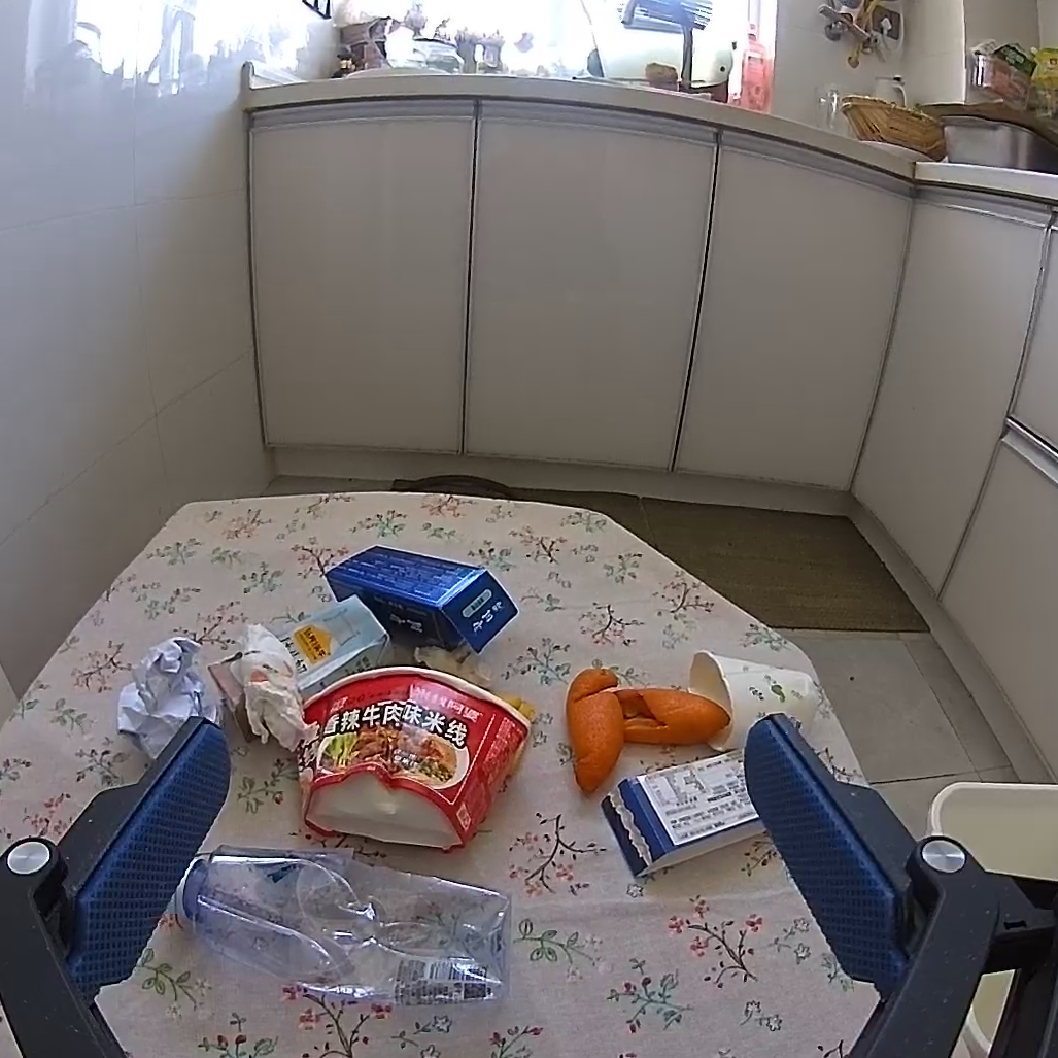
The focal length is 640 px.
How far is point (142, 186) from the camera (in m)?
0.634
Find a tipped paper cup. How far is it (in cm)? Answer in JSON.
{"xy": [759, 685], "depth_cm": 39.1}
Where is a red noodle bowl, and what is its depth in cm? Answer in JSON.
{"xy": [414, 752], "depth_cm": 31.4}
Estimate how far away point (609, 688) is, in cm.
42.0
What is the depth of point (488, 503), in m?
0.641
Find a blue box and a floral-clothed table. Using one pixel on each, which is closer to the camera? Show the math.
Blue box: pixel (430, 592), depth ≈ 42.4 cm
Floral-clothed table: pixel (594, 1010), depth ≈ 24.5 cm
Depths: 24.5 < 42.4
Closer: floral-clothed table
